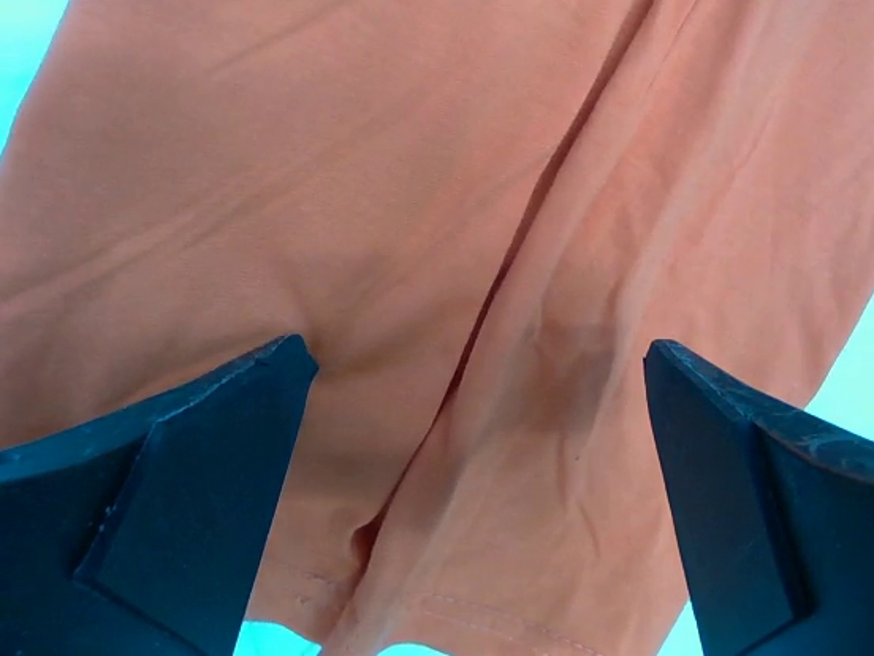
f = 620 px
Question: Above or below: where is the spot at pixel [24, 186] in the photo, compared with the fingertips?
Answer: above

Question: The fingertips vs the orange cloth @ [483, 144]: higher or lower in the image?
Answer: lower

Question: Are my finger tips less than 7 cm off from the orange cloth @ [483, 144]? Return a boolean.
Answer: true

